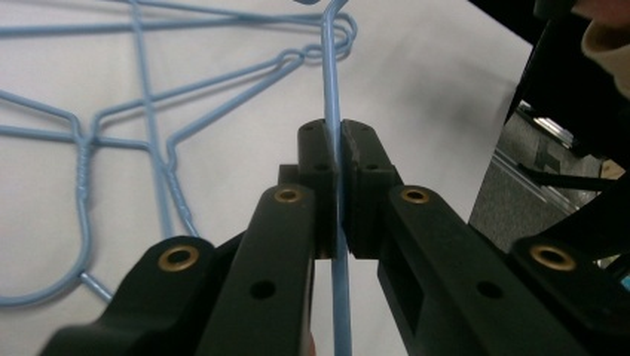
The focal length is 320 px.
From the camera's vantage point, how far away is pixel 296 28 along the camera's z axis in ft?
0.94

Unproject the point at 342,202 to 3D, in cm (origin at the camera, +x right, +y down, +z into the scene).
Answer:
(0.8, 0.7, 9.8)

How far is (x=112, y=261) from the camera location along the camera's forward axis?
0.16 meters

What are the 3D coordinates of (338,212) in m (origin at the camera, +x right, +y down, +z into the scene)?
(0.007, 0.011, 0.098)

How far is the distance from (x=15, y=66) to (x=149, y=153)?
0.307 feet

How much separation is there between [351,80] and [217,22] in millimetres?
119

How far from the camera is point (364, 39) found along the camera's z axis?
311mm

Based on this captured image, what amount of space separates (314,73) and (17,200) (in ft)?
0.68

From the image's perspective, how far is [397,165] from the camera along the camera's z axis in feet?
0.83

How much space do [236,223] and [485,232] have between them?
110.7 cm

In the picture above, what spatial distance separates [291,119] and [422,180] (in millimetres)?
113

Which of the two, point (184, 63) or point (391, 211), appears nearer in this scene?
point (391, 211)

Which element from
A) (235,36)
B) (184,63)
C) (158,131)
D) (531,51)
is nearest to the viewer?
(158,131)

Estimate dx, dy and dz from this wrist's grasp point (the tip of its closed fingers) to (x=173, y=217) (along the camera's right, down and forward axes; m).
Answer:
(-0.085, 0.027, 0.073)

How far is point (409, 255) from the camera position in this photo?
0.225 feet

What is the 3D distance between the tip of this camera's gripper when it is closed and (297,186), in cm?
2.7

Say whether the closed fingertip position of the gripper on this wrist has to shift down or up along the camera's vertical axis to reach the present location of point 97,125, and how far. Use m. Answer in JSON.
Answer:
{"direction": "up", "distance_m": 0.027}

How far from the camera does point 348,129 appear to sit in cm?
10.8

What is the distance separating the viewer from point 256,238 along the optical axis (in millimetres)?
65

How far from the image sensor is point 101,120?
19.2 cm

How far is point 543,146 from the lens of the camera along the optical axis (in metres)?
1.40

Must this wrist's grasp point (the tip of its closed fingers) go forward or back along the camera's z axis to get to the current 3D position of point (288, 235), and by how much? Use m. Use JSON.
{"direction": "back", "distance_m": 0.041}

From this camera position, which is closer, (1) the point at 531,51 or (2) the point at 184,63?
(2) the point at 184,63

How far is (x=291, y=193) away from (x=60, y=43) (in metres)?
0.22

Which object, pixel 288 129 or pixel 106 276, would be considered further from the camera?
pixel 288 129

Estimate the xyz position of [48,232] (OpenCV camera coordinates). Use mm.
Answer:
(-132, 27, 159)

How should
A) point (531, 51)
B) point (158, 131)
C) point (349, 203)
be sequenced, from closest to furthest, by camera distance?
point (349, 203), point (158, 131), point (531, 51)
